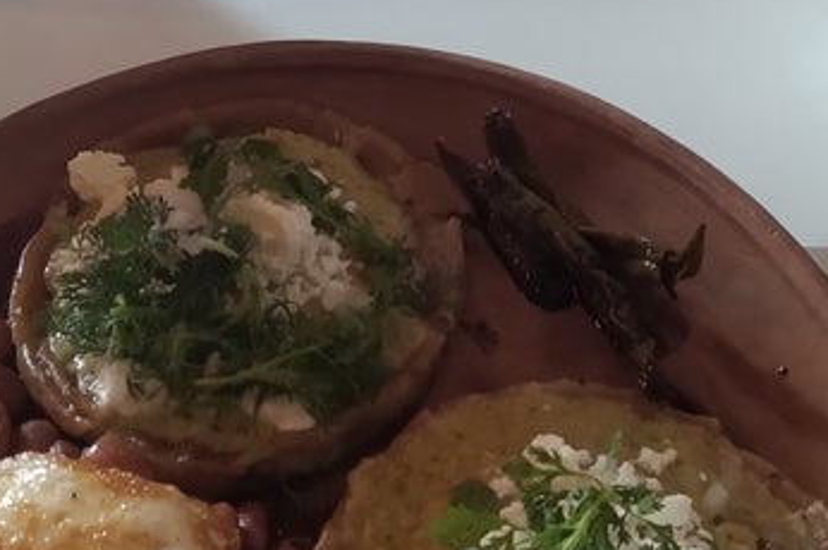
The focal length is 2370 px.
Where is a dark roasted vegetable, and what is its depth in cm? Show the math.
Location: (575, 249)
Edge pixels: (436, 142), (678, 343)
Span in the image = sqrt((678 - 436)^2 + (343 - 142)^2) = 315 px
Physical span: about 6.5 cm
Distance = focal length * physical span / span in the image = 2370 * 6.5 / 315 = 48.9 cm
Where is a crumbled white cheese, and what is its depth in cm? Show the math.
Location: (295, 254)
Edge pixels: (233, 197), (362, 307)
Span in the image = sqrt((362 - 233)^2 + (307 - 197)^2) = 170 px
Physical span: about 3.5 cm
Distance = focal length * physical span / span in the image = 2370 * 3.5 / 170 = 48.8 cm
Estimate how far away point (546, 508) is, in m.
0.448
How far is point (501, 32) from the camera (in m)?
0.565
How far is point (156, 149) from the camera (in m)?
0.512
